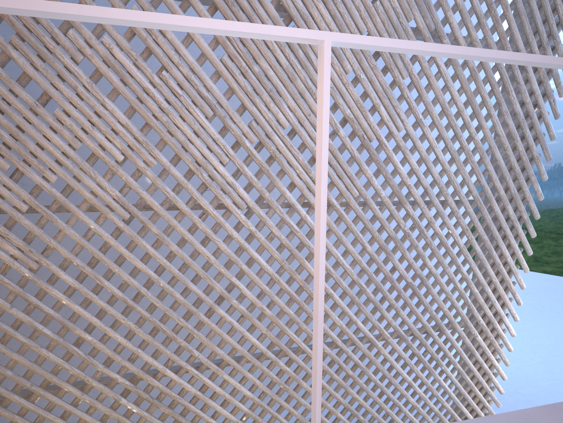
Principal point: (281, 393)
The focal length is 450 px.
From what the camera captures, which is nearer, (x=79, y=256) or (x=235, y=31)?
(x=235, y=31)

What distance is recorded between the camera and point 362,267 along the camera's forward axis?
249cm

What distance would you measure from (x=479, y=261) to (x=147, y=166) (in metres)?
2.10

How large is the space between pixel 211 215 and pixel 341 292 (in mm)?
1911

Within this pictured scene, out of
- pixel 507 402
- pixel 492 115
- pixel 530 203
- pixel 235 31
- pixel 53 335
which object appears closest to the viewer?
pixel 235 31

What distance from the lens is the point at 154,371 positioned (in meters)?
2.32

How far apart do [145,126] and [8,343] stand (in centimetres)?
195

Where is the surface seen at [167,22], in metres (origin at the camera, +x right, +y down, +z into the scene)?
(-0.11, -0.34, 0.42)

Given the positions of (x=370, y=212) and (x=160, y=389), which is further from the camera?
(x=370, y=212)

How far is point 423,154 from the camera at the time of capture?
2396 millimetres

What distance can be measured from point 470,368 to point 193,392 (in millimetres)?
1978

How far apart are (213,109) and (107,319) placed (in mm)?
1788

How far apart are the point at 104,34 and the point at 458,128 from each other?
212 centimetres

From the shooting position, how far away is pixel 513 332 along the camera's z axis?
321cm

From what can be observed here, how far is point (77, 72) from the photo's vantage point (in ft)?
5.42

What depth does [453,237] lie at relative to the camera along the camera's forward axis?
269 centimetres

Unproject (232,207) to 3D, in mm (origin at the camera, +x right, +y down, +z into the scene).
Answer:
(-224, -848, 2061)

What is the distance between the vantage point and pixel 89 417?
213 centimetres

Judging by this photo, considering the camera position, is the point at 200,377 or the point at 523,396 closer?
the point at 200,377

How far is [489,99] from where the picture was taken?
8.04 ft

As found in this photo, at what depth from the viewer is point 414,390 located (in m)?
3.02

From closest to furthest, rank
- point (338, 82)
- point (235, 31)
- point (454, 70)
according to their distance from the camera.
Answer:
point (235, 31) < point (338, 82) < point (454, 70)

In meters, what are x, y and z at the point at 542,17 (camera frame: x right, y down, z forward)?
(1.45, -2.09, 2.52)
